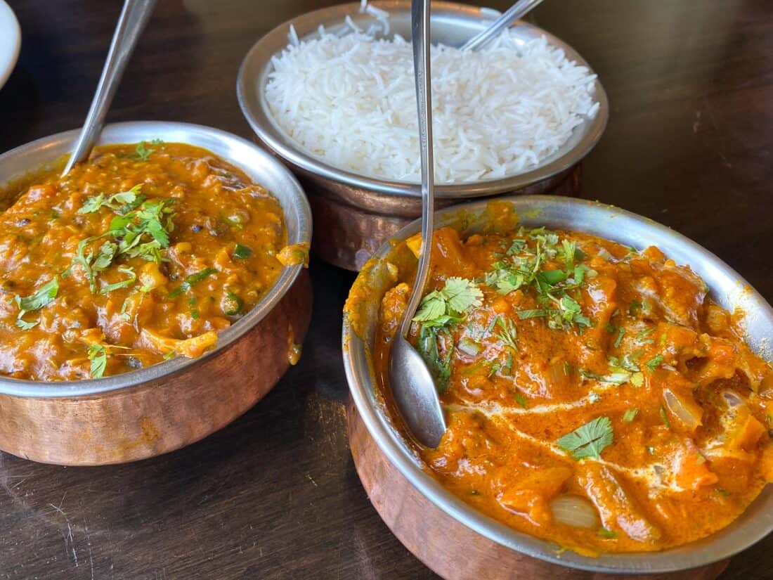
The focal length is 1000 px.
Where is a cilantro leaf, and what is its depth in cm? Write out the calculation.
Location: (114, 201)
Edge pixels: (78, 209), (141, 195)
Span in pixels = sqrt((141 - 78)**2 + (209 - 195)**2) = 65 px
Actual span ~ 2.3 cm
Depth = focal length * actual span / span in pixels = 1000 * 2.3 / 65 = 35.4 cm
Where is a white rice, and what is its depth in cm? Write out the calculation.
Location: (465, 105)
Edge pixels: (265, 95), (595, 111)
Span in pixels = sqrt((595 - 265)**2 + (111 - 95)**2) = 330 px
Actual span ~ 13.6 cm
Depth = focal length * actual span / span in pixels = 1000 * 13.6 / 330 = 41.2 cm
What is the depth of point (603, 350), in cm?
31.4
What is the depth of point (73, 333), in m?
0.311
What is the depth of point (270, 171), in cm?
37.3
